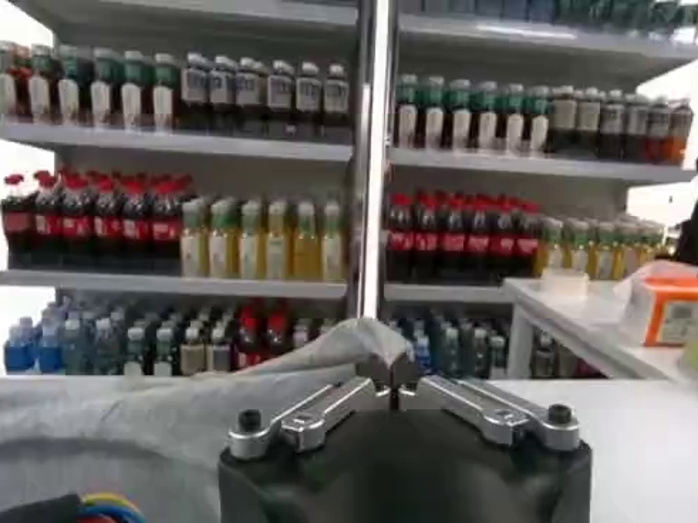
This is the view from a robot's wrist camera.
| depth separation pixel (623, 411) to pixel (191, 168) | 4 feet. |
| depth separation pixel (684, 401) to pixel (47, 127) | 2 feet. |
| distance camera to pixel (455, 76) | 5 feet. |
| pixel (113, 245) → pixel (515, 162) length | 4 feet. |
